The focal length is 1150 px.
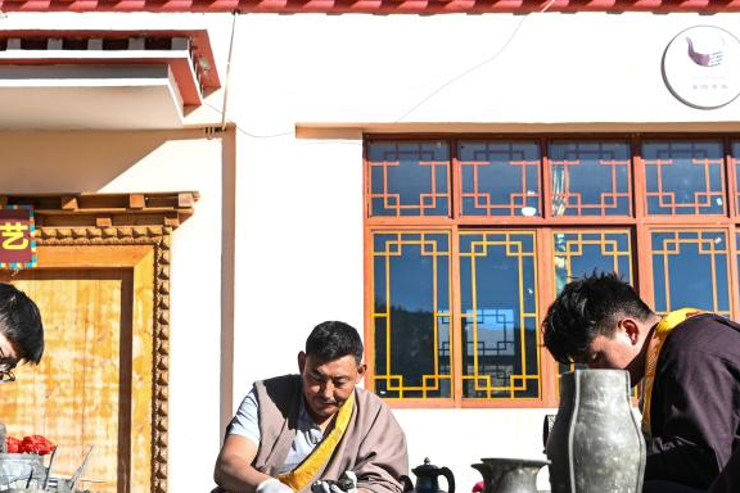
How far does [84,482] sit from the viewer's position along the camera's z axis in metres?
7.24

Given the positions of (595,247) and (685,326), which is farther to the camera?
(595,247)

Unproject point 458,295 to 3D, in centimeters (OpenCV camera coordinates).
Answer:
(57, 32, 740)

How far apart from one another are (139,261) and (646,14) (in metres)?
3.69

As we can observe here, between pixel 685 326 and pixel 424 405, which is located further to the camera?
pixel 424 405

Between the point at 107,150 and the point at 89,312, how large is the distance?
1.06 metres

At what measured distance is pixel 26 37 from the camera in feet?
22.5

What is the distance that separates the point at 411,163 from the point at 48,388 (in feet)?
9.08

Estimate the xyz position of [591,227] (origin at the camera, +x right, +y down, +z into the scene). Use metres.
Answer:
(1.45, -0.12, 7.51)

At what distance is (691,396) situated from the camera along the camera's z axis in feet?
12.5

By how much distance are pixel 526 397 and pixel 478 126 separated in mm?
1775

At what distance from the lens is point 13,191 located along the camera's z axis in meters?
7.43

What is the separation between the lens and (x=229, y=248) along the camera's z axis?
737 cm

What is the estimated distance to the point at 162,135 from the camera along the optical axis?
7.49 meters

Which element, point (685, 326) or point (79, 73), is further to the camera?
point (79, 73)

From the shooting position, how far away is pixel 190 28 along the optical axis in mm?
6714

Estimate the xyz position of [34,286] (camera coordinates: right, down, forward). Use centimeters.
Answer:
(-219, 26, 748)

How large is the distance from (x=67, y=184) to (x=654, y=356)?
4.58 metres

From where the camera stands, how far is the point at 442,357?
735 centimetres

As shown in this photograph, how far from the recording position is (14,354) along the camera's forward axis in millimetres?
4269

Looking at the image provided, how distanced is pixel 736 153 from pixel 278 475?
13.2ft
